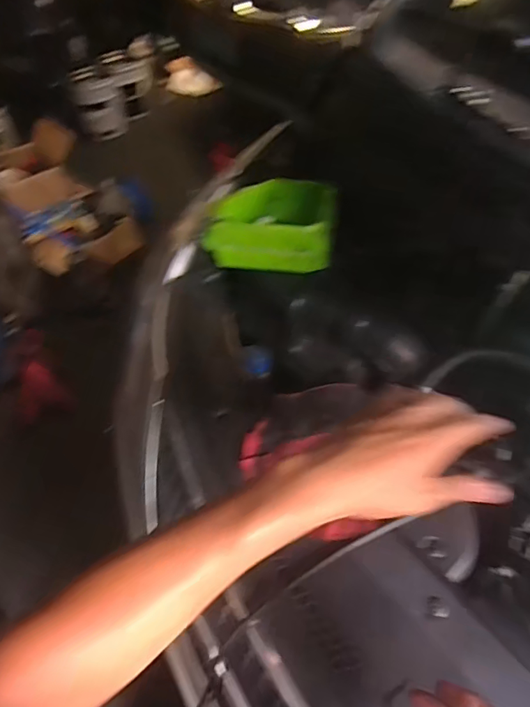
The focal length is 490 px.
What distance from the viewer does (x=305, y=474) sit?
0.362m

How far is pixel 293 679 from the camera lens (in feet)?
1.642

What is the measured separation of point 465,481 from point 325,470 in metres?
0.113

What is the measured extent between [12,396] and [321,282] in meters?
1.320

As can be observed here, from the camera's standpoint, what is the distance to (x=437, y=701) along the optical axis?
347 mm

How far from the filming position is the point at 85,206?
7.845ft

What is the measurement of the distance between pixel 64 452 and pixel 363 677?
64.30 inches

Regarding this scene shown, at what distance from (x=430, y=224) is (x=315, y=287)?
223 mm

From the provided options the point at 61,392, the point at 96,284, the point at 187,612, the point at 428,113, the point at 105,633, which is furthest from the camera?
the point at 96,284

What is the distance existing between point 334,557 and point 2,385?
5.081 ft

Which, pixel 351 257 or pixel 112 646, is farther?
pixel 351 257

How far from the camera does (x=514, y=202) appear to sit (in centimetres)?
61.1

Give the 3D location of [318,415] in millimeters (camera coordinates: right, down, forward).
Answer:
(66, 77, 611)

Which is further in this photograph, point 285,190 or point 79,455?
point 79,455

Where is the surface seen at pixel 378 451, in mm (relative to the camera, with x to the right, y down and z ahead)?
(85, 73, 370)

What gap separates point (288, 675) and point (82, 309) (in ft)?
6.733

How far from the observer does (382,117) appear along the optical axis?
82.0 cm

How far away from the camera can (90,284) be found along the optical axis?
2.285 metres

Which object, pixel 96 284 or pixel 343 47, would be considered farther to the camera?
pixel 96 284

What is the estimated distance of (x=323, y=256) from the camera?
2.616 ft

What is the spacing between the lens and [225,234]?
81.6 cm

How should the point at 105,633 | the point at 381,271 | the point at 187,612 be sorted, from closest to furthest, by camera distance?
the point at 105,633 → the point at 187,612 → the point at 381,271

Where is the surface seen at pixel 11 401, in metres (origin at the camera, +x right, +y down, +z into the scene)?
(-0.891, 0.167, 1.735)
